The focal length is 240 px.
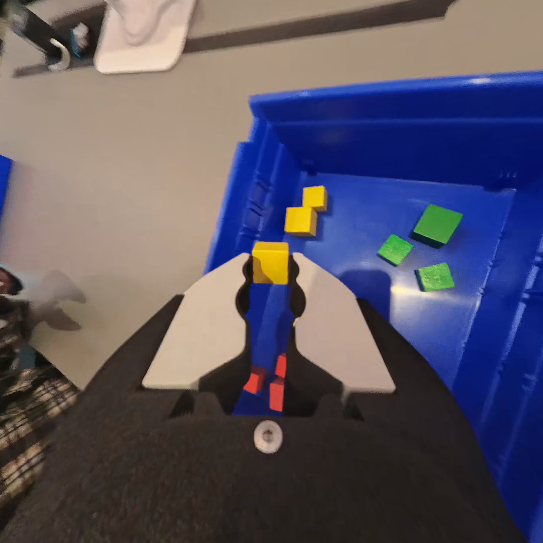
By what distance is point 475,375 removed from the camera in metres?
0.17

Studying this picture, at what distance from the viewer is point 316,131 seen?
0.628 feet

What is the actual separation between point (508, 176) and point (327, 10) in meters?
0.27

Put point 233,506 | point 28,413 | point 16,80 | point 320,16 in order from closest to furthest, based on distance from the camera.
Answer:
1. point 233,506
2. point 320,16
3. point 28,413
4. point 16,80

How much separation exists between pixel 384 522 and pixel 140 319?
15.46 inches

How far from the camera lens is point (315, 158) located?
23.0cm

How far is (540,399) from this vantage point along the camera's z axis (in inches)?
4.63

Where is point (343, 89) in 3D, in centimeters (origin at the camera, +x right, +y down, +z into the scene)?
(4.6, -11.4, 15.0)

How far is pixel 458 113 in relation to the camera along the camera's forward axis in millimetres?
141

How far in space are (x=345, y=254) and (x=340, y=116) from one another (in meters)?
0.12

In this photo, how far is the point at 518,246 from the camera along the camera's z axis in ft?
0.54

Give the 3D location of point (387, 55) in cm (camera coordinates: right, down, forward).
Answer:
(11.5, -21.6, 23.8)

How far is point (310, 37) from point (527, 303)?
13.19 inches

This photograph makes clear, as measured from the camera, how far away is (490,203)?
19.4 cm

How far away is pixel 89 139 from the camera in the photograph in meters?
0.45

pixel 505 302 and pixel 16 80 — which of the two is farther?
pixel 16 80

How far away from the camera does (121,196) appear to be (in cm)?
39.9

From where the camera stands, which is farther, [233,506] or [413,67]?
[413,67]

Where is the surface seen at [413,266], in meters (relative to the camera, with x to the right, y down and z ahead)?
(0.128, -0.004, 0.214)

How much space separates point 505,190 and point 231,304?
23.8cm

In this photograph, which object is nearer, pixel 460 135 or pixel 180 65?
pixel 460 135

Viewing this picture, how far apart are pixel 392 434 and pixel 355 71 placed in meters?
0.32

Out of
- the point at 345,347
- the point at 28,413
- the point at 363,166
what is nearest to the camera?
the point at 345,347
